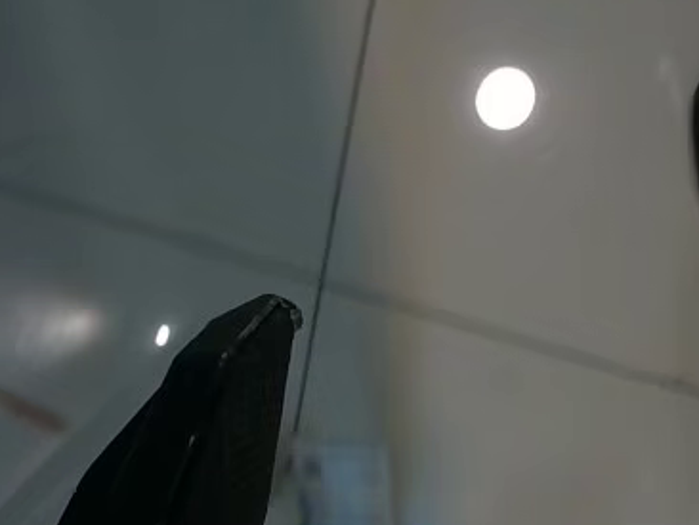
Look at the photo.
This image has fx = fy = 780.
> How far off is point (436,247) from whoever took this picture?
The camera is 0.670 m from point (436,247).
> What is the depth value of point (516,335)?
Depth: 0.668 m.
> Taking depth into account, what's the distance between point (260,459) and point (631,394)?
I'd say 0.614 m.
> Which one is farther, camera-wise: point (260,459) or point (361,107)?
That's point (361,107).
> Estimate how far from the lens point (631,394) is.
Close to 0.652 m.
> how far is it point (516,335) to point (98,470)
0.613 m
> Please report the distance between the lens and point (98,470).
Its depth is about 0.080 m.
